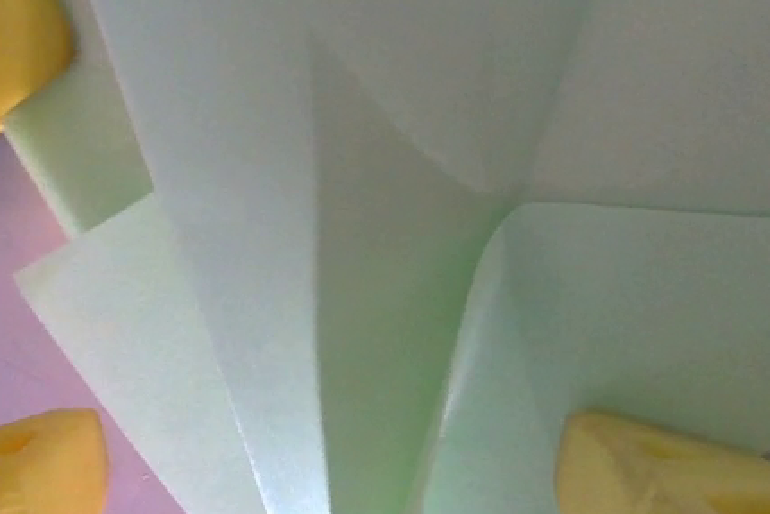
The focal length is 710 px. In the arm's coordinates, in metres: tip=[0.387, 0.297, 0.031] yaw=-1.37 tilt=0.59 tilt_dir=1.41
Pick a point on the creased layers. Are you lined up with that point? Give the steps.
Creased layers: at (350, 230)
Spot straight below the gripper: (385, 398)
Offset right in the picture ≈ -0.006 m
Offset up in the picture ≈ 0.025 m
Picture right, in the arm's axes = (cos(yaw), sin(yaw)) = (cos(-1.37), sin(-1.37)) = (0.199, -0.980)
Picture up, in the arm's axes = (-sin(yaw), cos(yaw)) = (0.980, 0.199)
Move = offset right * picture right + offset up * picture up = -0.006 * (0.199, -0.980) + 0.025 * (0.980, 0.199) = (0.023, 0.011) m
Target = tip + move = (0.387, 0.297) + (0.023, 0.011) = (0.410, 0.308) m
Distance to move = sqrt(0.023^2 + 0.011^2) = 0.025 m
Lined up (within 0.02 m)? 0.025 >= 0.02, so no
